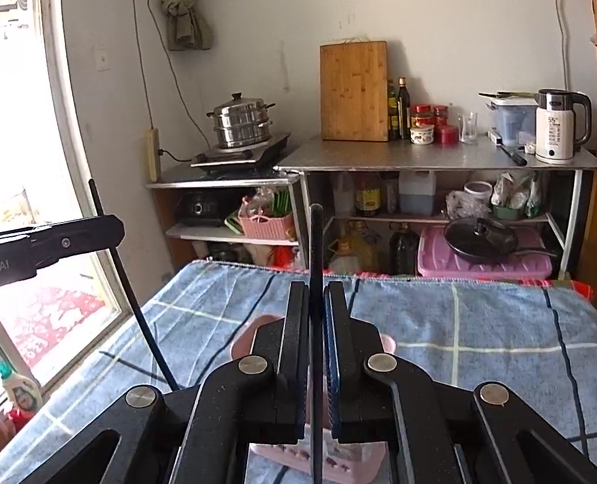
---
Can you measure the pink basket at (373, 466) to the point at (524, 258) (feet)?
~3.9 ft
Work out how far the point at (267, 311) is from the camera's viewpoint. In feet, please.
~1.9 ft
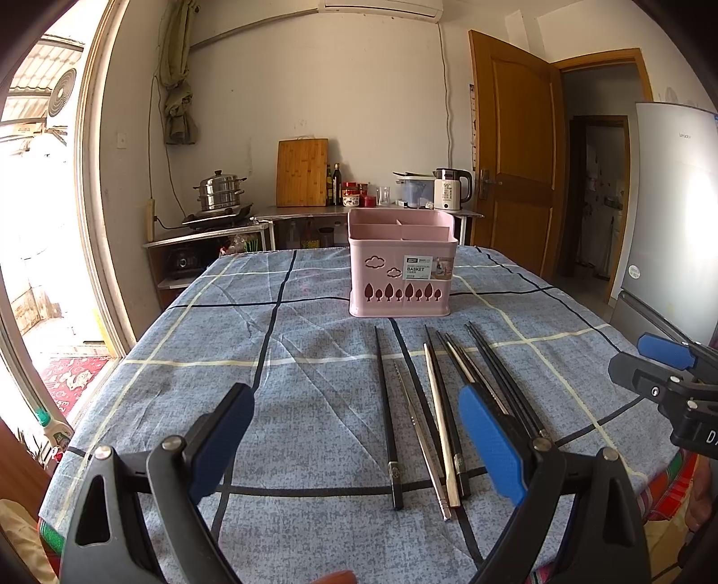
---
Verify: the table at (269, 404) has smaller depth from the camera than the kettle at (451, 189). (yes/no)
Yes
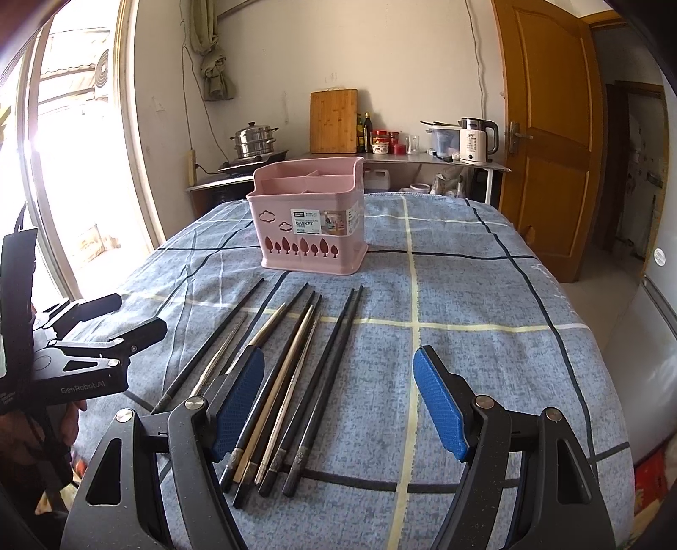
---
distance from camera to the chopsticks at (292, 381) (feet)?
~0.7 ft
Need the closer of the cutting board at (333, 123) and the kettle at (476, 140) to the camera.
The kettle
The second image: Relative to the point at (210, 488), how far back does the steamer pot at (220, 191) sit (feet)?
~3.9 ft
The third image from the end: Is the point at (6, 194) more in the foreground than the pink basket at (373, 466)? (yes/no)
No
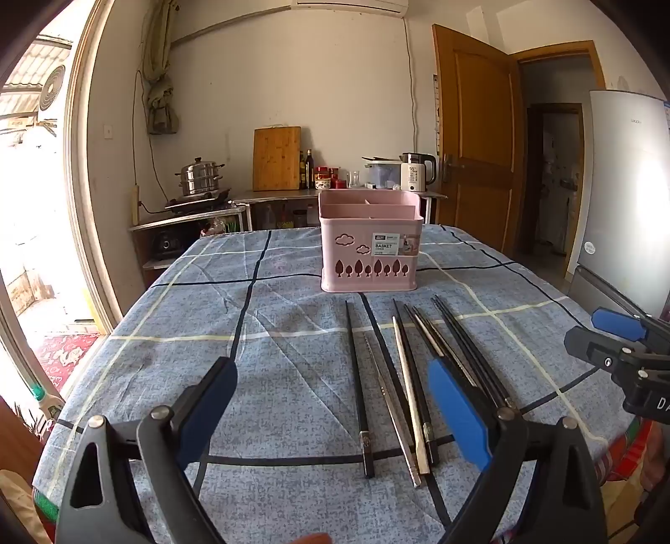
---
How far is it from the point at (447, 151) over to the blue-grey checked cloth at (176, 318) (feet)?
~5.3 ft
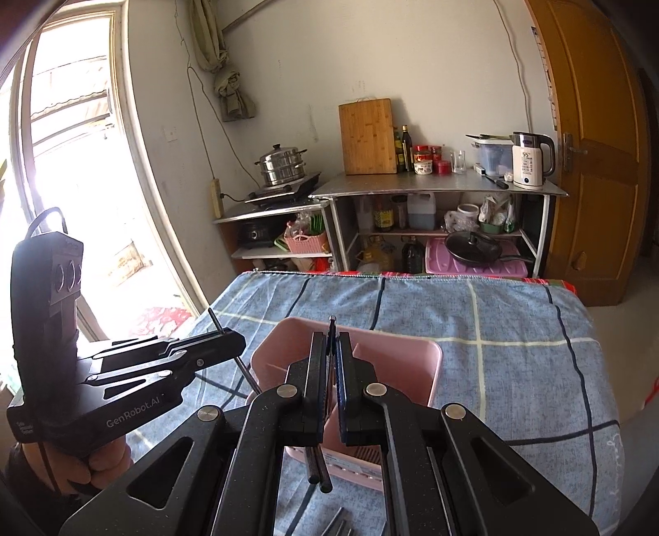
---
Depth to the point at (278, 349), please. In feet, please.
~0.7 ft
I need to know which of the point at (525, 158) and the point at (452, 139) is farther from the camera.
The point at (452, 139)
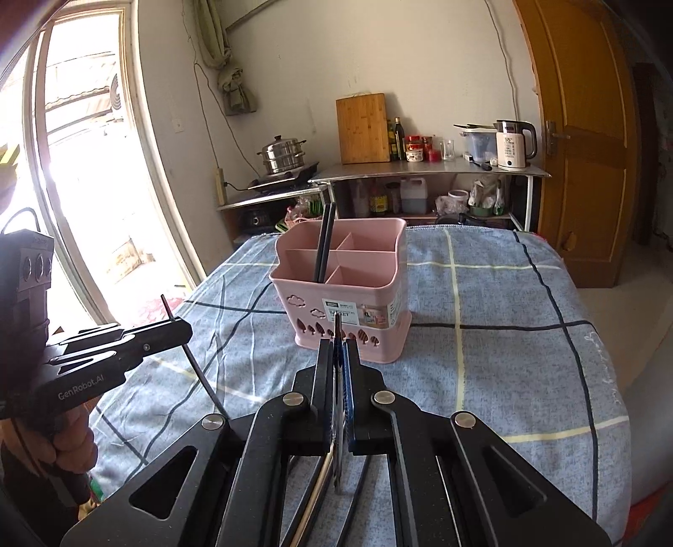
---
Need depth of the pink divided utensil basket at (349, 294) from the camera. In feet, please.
~0.8 ft
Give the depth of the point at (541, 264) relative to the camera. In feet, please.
~1.2 ft
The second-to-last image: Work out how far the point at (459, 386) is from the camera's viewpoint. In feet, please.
~0.9 ft
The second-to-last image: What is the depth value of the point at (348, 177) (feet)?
~4.5 ft
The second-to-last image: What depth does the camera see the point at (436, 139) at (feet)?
~3.8 ft
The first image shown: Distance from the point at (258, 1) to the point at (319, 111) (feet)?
~2.1 ft
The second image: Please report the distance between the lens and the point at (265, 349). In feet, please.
~1.0 ft
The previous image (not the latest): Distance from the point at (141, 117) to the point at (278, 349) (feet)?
~4.5 ft
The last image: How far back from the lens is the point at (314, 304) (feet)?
~0.9 ft
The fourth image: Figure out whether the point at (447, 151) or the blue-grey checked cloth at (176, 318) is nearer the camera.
The blue-grey checked cloth at (176, 318)
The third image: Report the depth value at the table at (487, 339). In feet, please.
~0.7 ft
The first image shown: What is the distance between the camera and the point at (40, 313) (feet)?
~5.9 ft
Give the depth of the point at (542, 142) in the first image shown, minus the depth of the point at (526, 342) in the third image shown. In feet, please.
2.5 ft
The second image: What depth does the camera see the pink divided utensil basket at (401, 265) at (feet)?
~1.2 ft
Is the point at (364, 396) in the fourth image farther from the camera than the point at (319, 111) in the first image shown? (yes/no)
No
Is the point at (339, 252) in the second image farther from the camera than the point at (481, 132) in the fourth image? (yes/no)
No
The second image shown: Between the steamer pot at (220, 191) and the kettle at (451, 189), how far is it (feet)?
~4.0 ft
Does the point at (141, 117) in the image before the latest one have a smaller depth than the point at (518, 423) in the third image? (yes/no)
No
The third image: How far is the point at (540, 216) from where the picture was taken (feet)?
~3.8 ft
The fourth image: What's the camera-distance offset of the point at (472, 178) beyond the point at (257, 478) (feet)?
~4.1 ft
